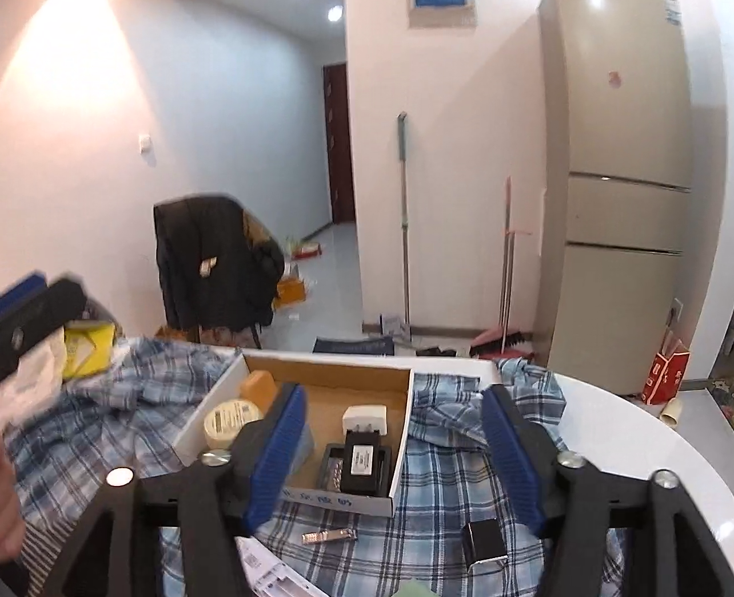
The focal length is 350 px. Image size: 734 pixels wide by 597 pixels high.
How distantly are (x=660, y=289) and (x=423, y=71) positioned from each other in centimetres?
141.1

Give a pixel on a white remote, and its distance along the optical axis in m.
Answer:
(282, 589), 0.206 m

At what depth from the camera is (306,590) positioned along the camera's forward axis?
204mm

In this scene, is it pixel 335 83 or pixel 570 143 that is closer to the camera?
pixel 570 143

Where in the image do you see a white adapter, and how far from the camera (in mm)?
[363, 418], 350 mm

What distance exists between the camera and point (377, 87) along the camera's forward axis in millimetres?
1488

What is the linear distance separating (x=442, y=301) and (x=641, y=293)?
1.023 meters

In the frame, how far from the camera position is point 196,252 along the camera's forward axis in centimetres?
150.3

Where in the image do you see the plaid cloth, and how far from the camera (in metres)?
(437, 500), 0.290 metres

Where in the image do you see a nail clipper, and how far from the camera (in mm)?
[330,536], 261 mm

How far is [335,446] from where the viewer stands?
0.345m

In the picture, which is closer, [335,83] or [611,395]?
[611,395]

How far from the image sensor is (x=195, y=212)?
1.458m

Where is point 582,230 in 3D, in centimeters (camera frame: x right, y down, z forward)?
(75.2, -23.9, 104.9)

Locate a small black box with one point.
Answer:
(483, 544)

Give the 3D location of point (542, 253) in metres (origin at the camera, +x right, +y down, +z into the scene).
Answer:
(0.839, -0.218, 1.526)

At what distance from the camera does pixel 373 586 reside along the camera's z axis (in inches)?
8.46

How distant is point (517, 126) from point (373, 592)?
1.695 m

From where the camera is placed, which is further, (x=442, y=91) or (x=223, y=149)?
(x=223, y=149)

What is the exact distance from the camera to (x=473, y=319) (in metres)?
1.826

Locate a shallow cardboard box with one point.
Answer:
(399,449)

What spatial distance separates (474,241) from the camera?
5.412ft

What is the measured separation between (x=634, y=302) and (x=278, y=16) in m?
3.609
